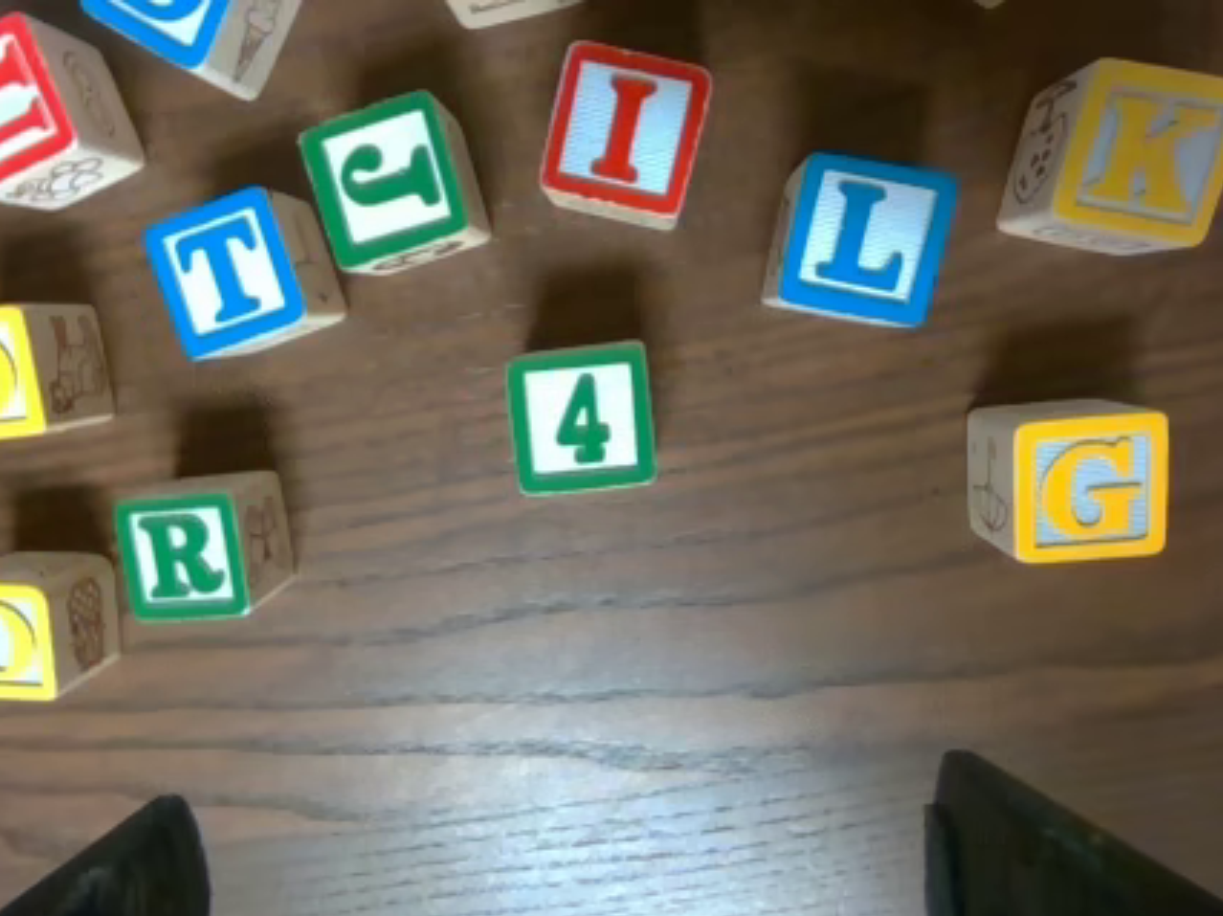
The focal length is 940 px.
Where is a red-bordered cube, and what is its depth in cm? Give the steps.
Pixel: (635, 96)
Opposite edges: (555, 119), (695, 151)
Size in the image = sqrt((695 - 555)^2 + (151 - 119)^2) = 144 px
Actual size: about 2.9 cm
Distance = focal length * actual size / size in the image = 940 * 2.9 / 144 = 18.9 cm
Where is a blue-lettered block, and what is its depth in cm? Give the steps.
Pixel: (865, 219)
Opposite edges: (778, 224), (942, 255)
Size in the image = sqrt((942 - 778)^2 + (255 - 224)^2) = 167 px
Actual size: about 3.3 cm
Distance = focal length * actual size / size in the image = 940 * 3.3 / 167 = 18.6 cm
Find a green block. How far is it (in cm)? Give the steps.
Pixel: (584, 432)
Opposite edges: (574, 350), (588, 490)
Size in the image = sqrt((588 - 574)^2 + (490 - 350)^2) = 141 px
Actual size: about 3.0 cm
Distance = focal length * actual size / size in the image = 940 * 3.0 / 141 = 20.0 cm
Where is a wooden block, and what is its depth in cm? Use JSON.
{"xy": [1132, 130], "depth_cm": 17.6}
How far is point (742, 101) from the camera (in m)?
0.21
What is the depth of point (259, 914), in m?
0.27
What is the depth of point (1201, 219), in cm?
17.8
